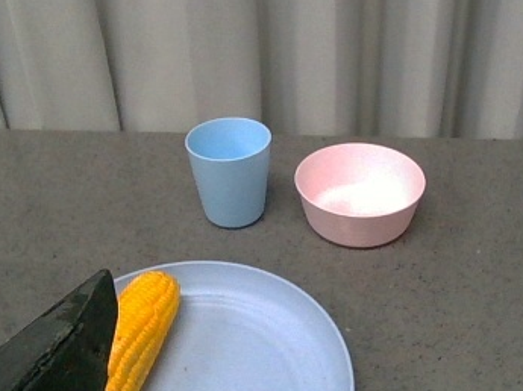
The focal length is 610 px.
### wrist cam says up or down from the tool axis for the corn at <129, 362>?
down

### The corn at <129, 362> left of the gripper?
yes

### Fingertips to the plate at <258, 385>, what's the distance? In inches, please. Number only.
13.5

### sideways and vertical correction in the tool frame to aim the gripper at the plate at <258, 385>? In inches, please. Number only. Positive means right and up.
(-1.5, -10.8)

